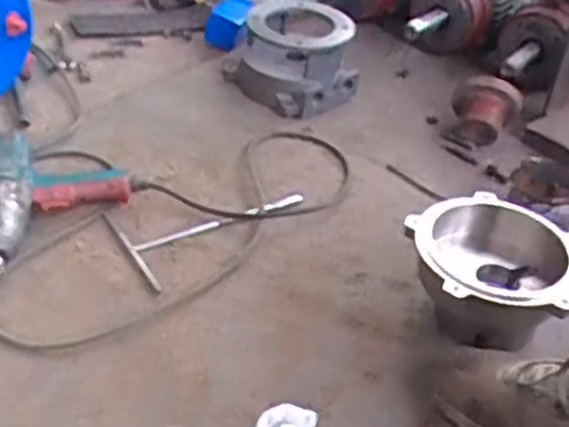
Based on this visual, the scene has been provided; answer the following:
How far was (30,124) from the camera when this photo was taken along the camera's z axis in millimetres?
1205

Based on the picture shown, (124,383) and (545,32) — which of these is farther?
(545,32)

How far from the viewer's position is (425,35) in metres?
1.51

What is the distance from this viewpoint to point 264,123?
4.250ft

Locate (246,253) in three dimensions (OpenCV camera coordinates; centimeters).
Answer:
(-5.1, 5.4, 100.4)

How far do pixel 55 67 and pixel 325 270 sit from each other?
71.7 centimetres

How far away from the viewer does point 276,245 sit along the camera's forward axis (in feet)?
3.38

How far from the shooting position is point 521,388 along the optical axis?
0.76 meters

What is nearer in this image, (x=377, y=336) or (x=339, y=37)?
(x=377, y=336)

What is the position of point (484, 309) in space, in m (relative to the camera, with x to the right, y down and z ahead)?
(0.236, 0.113, 0.873)

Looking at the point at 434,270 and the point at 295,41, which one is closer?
the point at 434,270

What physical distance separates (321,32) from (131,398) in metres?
0.80

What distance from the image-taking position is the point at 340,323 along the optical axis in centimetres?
93.8

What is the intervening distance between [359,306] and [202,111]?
0.52 metres

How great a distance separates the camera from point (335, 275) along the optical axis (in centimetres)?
100.2

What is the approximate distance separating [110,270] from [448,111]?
716 millimetres

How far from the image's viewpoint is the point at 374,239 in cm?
108.5

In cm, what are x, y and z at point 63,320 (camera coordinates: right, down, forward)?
(-27.4, 13.2, 90.7)

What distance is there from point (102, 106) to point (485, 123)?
0.69 meters

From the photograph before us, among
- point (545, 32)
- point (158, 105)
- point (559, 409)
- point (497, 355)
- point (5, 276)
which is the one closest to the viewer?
point (559, 409)

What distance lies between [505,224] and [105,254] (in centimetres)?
53.8

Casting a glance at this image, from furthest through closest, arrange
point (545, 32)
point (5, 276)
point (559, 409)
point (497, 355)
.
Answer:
point (545, 32)
point (5, 276)
point (497, 355)
point (559, 409)

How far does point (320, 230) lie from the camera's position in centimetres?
108.0
